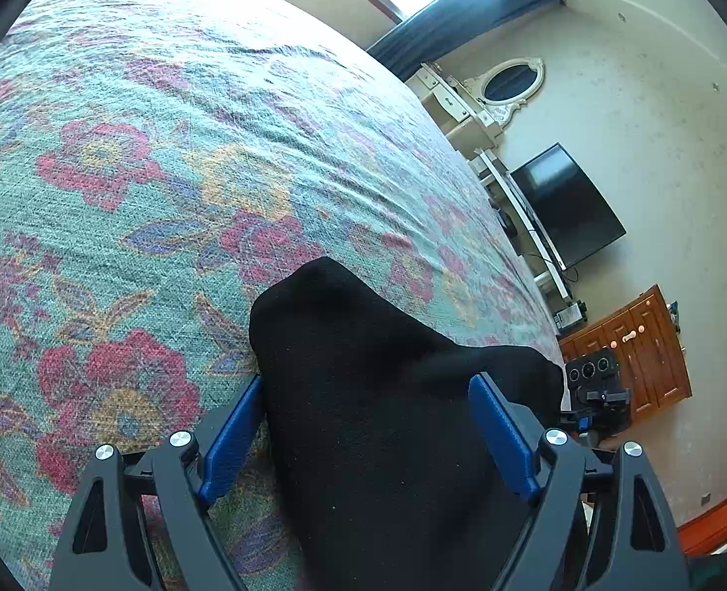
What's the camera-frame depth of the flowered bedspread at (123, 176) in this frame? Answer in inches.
4.2 in or so.
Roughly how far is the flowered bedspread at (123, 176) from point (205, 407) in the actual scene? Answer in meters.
Just about 0.120 m.
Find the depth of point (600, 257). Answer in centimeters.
About 155.0 cm from the camera.
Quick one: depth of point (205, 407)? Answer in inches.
Point (205, 407) sits about 3.8 in away.
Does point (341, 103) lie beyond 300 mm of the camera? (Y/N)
Y
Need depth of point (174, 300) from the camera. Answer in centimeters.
Maybe 10.6 cm.
